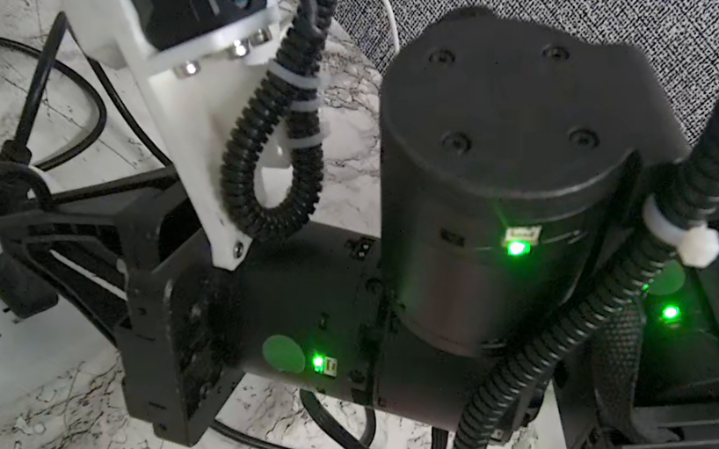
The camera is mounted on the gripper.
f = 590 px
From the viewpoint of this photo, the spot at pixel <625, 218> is 125 mm away.
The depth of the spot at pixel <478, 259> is 120 mm.
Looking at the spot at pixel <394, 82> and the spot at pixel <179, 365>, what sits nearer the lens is the spot at pixel <394, 82>.
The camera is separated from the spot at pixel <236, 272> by 186 mm.
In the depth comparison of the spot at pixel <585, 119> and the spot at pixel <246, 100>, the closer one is the spot at pixel <585, 119>.
